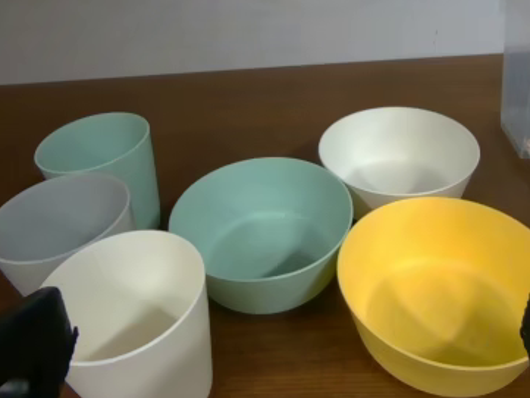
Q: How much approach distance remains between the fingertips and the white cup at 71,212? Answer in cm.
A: 17.8 cm
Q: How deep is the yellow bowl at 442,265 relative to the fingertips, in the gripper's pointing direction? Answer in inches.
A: 6.9 in
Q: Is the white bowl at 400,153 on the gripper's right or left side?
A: Right
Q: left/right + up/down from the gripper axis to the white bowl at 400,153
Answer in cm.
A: 8.5 cm to the right, 12.0 cm down
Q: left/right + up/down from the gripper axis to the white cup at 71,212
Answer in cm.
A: 14.5 cm to the left, 9.9 cm down
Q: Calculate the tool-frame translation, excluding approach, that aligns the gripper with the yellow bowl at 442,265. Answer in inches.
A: 3.6 in to the right, 5.5 in down
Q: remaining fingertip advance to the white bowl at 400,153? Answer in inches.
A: 11.8 in
